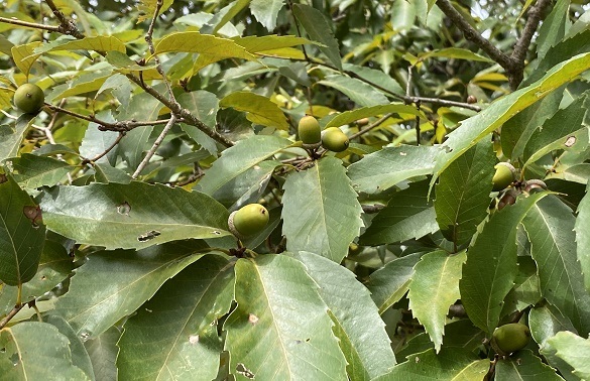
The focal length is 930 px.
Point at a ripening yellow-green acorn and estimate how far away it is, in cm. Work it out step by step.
Location: (248, 220)
Endpoints: (230, 229), (267, 211)
Size in pixels = sqrt((267 - 230)^2 + (229 - 211)^2) = 41 px
Actual size: about 2.0 cm
Distance from the camera = focal length * actual size / size in pixels = 930 * 2.0 / 41 = 45.4 cm
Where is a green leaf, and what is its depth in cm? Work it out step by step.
Location: (132, 214)
Endpoints: (43, 212), (227, 216)
Size in pixels = sqrt((227 - 43)^2 + (216 - 212)^2) = 184 px
Actual size: about 8.8 cm
Distance from the camera = focal length * actual size / size in pixels = 930 * 8.8 / 184 = 44.5 cm
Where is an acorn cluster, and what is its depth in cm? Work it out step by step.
Location: (321, 136)
Endpoints: (298, 127), (347, 146)
Size in pixels = sqrt((347 - 298)^2 + (146 - 127)^2) = 53 px
Actual size: about 2.9 cm
Distance from the camera = focal length * actual size / size in pixels = 930 * 2.9 / 53 = 50.9 cm
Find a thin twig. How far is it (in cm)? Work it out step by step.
Location: (154, 146)
Endpoints: (133, 177), (175, 116)
Size in pixels = sqrt((175 - 133)^2 + (177 - 116)^2) = 74 px
Actual size: about 4.3 cm
Distance from the camera = focal length * actual size / size in pixels = 930 * 4.3 / 74 = 54.0 cm
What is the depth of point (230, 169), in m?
0.483
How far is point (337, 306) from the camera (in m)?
0.425
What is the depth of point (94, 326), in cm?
42.0
